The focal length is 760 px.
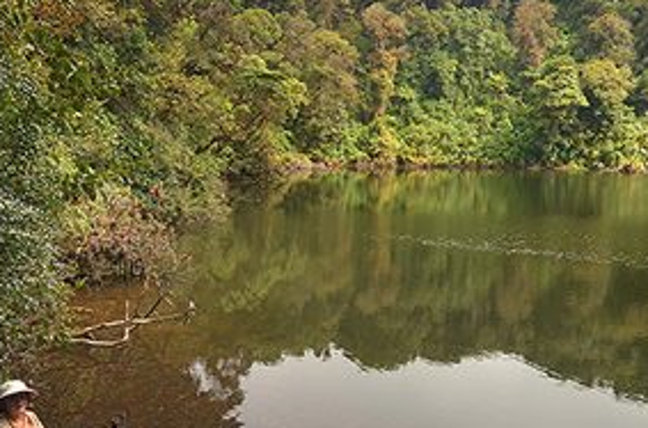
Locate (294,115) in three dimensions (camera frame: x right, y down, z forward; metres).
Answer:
(-1.72, -5.55, 45.73)

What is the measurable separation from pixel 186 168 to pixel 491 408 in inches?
540

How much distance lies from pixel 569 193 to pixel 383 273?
22937 mm

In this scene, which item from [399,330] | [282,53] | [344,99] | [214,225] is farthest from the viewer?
[344,99]

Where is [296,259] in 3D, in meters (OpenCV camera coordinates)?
(-0.76, 1.34, 21.37)

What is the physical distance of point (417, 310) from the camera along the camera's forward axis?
1701 centimetres

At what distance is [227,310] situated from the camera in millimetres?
15849

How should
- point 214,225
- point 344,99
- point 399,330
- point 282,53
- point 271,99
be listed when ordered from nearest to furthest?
1. point 399,330
2. point 214,225
3. point 271,99
4. point 282,53
5. point 344,99

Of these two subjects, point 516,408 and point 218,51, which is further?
point 218,51

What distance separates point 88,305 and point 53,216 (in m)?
6.16

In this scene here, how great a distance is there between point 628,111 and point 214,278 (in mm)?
46023

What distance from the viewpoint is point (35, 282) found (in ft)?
24.1

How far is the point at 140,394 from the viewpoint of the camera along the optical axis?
10742 millimetres

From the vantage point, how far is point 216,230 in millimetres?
24582

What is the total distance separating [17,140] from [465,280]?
47.6 feet

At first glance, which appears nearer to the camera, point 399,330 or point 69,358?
point 69,358

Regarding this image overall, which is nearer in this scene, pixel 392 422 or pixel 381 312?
pixel 392 422

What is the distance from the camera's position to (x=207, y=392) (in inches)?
445

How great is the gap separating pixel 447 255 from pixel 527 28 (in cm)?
4845

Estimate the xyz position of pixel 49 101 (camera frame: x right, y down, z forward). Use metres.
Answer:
(-2.43, -0.96, 6.99)

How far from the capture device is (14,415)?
4.92 metres

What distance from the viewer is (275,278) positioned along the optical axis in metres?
19.1

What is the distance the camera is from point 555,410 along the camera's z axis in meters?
11.3
